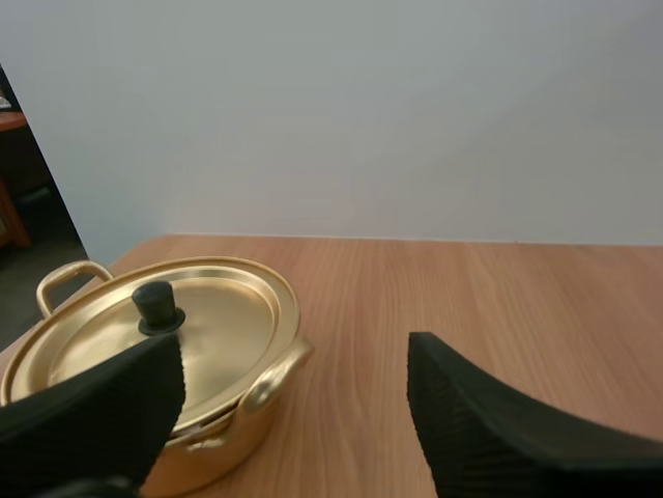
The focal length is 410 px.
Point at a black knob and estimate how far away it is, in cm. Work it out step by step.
Pixel: (159, 305)
Endpoints: (138, 312), (175, 304)
Span in the image = sqrt((175 - 138)^2 + (312 - 304)^2) = 38 px
True span: about 2.2 cm
Distance = focal length * true span / span in the image = 410 * 2.2 / 38 = 23.7 cm
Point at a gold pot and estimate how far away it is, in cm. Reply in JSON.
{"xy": [223, 430], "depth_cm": 19.1}
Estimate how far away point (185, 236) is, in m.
0.532
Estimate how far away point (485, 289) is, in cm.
39.5
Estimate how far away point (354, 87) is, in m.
0.419
